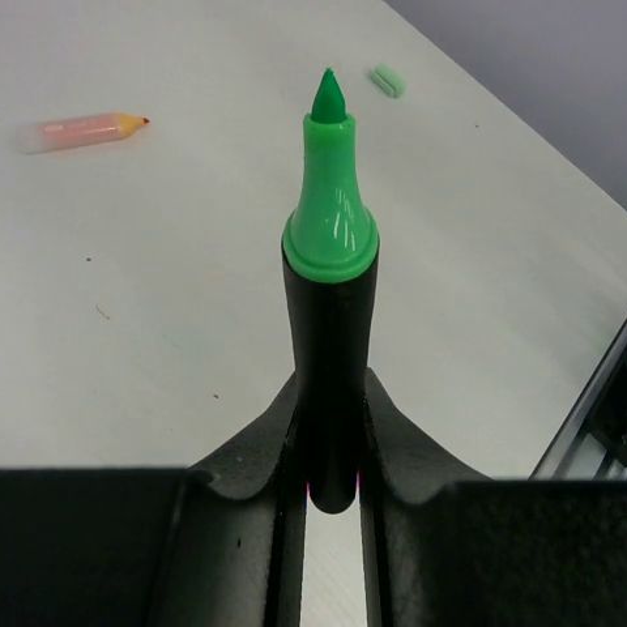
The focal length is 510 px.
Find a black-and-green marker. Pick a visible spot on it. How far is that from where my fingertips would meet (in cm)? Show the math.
Where the fingertips would meet: pixel (331, 379), depth ≈ 14.9 cm
Black-and-green marker: pixel (331, 235), depth ≈ 7.8 cm
Ahead = object depth − fingertip depth = 7.8 − 14.9 = -7.1 cm
Right of the fingertips ≈ 0.1 cm
Down from the fingertips ≈ -3.1 cm
Distance = √(ahead² + right² + down²) = √((-7.1)² + 0.1² + (-3.1)²) = 7.7 cm
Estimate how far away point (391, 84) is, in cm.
59.6
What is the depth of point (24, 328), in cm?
32.9
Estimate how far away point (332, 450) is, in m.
0.112
